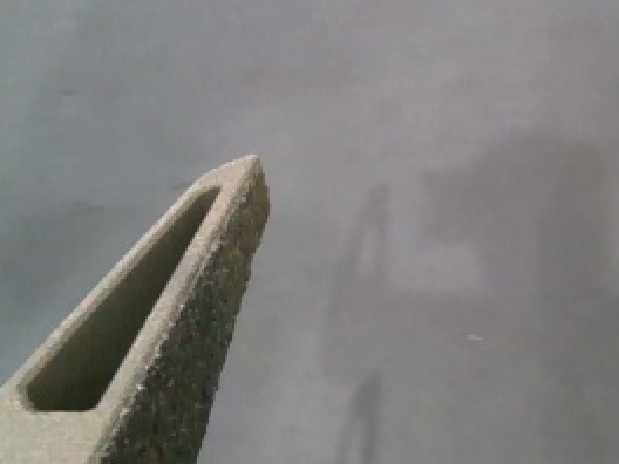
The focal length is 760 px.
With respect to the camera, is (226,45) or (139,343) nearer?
(139,343)

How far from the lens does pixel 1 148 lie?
28.7cm

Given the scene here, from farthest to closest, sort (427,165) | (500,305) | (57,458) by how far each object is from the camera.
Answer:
(427,165)
(500,305)
(57,458)

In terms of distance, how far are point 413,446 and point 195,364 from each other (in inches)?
5.22

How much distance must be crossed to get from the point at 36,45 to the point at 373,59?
0.122m

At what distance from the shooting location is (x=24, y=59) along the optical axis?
0.299 meters

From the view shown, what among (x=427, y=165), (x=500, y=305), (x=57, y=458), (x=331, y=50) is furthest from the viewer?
(x=331, y=50)

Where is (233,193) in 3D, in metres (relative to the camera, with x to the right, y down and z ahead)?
(-0.010, -0.006, 0.116)

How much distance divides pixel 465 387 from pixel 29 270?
0.143 meters

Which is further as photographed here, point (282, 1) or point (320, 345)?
point (282, 1)

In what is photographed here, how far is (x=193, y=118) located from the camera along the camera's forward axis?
0.275 m

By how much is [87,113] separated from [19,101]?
2.5 cm

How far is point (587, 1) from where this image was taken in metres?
0.260

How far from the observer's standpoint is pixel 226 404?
236 millimetres

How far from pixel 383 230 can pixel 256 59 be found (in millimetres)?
81

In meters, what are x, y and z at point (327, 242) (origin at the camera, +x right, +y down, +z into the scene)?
(0.007, 0.003, 0.248)

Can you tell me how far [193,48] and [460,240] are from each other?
121 millimetres

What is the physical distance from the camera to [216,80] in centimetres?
27.9

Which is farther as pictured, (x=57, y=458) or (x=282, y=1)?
(x=282, y=1)

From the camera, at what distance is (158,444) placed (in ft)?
0.298

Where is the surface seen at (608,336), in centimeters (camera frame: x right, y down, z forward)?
(8.9, 3.2, 21.6)

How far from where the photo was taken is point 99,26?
29.8cm

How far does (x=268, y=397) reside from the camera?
0.234 meters
